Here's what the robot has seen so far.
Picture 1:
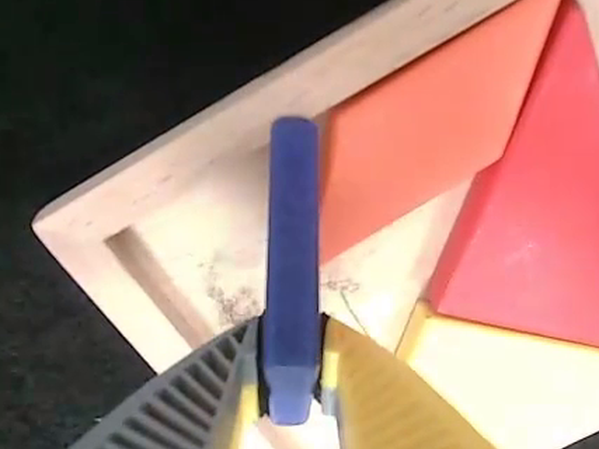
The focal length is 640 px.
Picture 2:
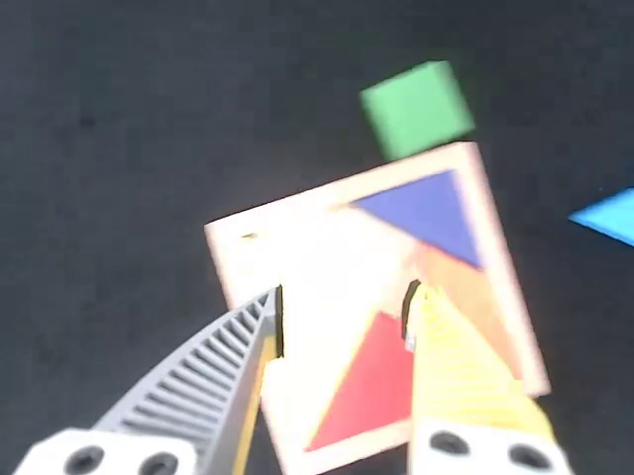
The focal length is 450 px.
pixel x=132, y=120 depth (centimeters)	20.6
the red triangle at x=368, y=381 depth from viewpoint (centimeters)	20.4
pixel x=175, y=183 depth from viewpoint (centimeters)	20.6
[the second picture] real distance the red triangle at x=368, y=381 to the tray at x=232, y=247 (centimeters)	8.6
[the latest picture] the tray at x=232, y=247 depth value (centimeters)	20.4
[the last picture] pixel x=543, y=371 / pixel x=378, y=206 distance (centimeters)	10.9
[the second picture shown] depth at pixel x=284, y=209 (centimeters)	20.6
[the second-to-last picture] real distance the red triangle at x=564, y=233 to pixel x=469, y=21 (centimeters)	5.2
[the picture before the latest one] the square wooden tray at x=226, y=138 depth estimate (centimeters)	12.7
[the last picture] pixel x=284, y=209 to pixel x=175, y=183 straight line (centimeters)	5.1
